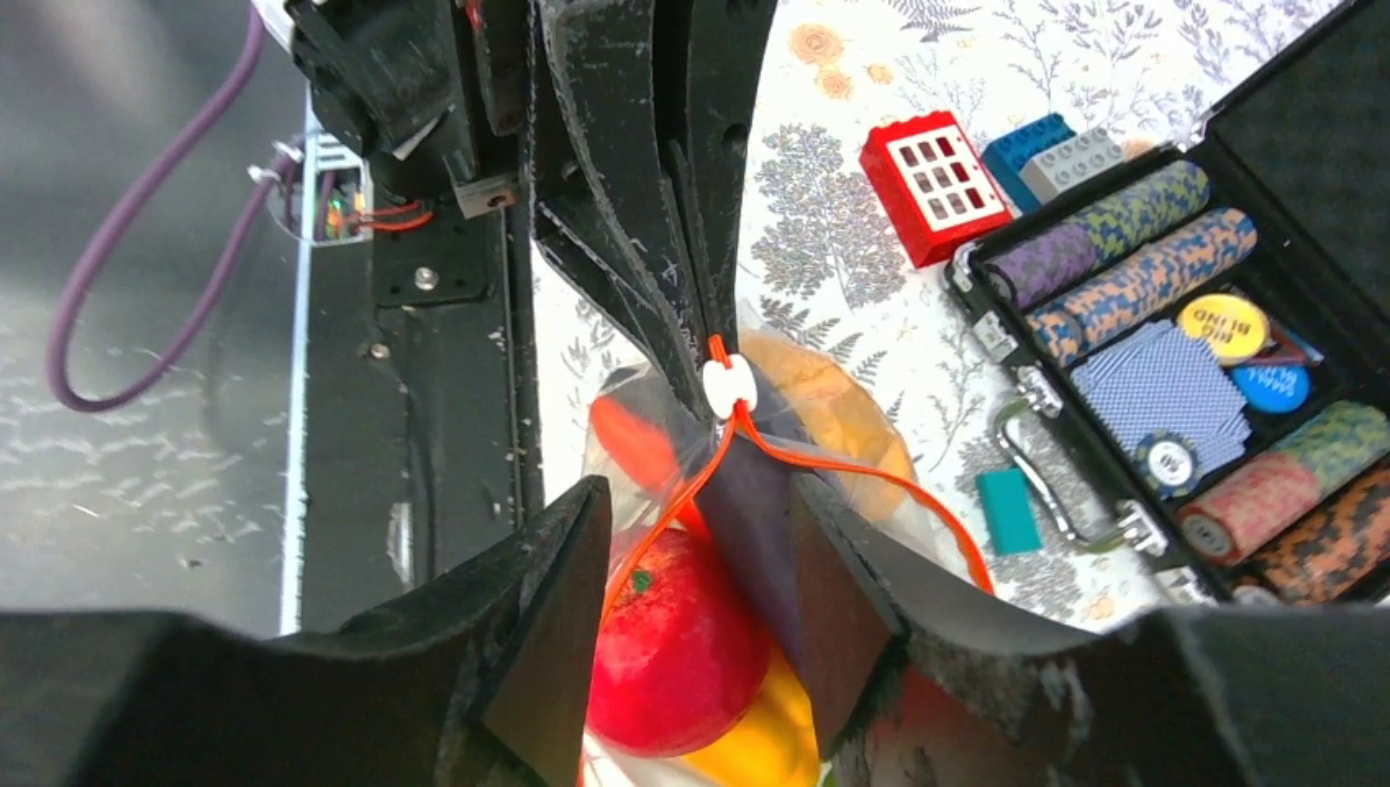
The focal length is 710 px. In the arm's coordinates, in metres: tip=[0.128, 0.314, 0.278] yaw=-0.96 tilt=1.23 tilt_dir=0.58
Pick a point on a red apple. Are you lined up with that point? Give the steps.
Red apple: at (682, 651)
Going straight down, the gripper lands at: (685, 551)
Error right in the picture ≈ 0.000 m
Error up in the picture ≈ -0.030 m
Picture right, in the arm's axes = (cos(yaw), sin(yaw)) = (cos(-0.96), sin(-0.96)) = (0.574, -0.819)
Picture up, in the arm's axes = (-sin(yaw), cos(yaw)) = (0.819, 0.574)
Move = error right × picture right + error up × picture up = 0.000 × (0.574, -0.819) + (-0.030) × (0.819, 0.574) = (-0.025, -0.017) m
New position = tip + move = (0.128, 0.314) + (-0.025, -0.017) = (0.103, 0.297) m
Distance to move = √((-0.025)² + (-0.017)²) = 0.030 m
Lined up (within 0.02 m)? 0.030 ≥ 0.02, so no
